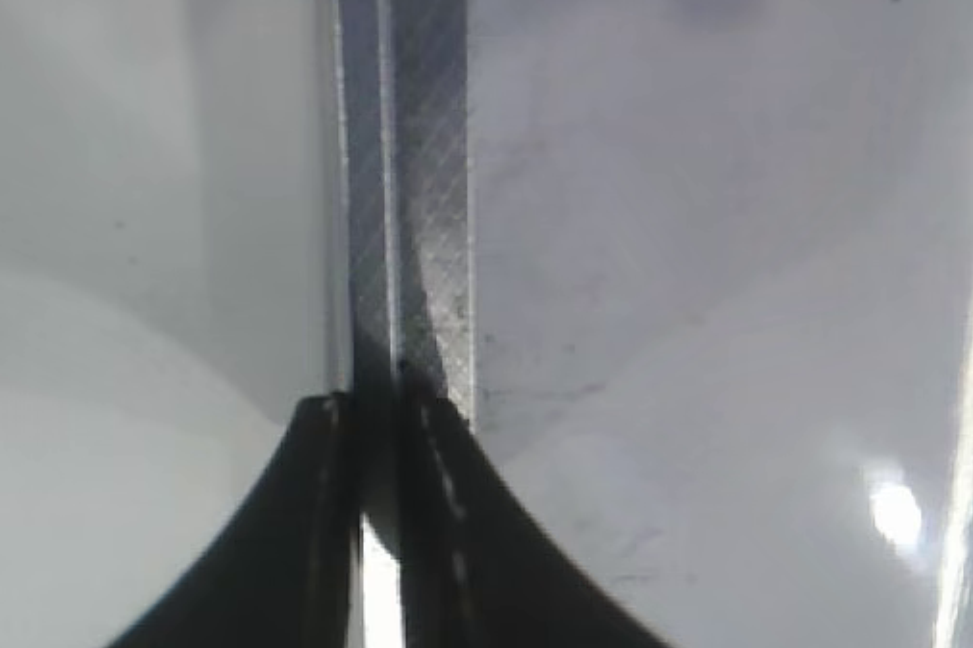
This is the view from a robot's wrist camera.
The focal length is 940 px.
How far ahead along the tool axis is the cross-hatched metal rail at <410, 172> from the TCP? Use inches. 0.5 inches.
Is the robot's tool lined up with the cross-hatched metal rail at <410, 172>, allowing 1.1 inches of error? No.
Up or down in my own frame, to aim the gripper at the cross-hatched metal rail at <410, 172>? Up.
